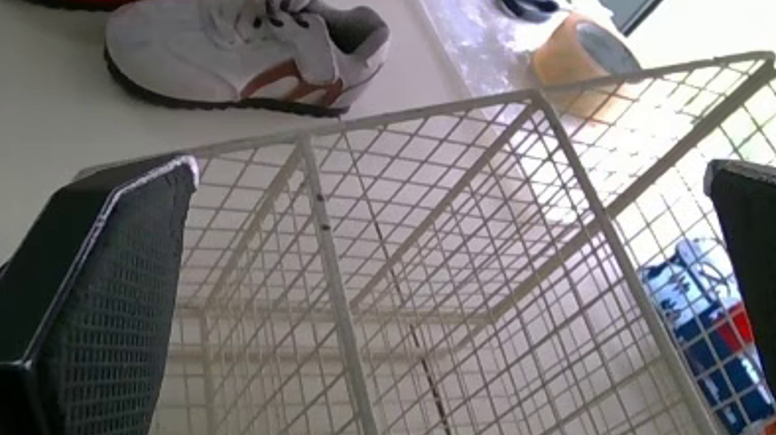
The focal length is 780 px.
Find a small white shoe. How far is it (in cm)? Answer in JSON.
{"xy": [280, 50], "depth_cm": 43.2}
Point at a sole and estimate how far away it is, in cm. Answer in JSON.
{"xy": [123, 79], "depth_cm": 42.5}
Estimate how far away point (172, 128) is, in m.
0.423
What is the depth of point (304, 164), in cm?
26.2
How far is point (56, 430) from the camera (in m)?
0.062
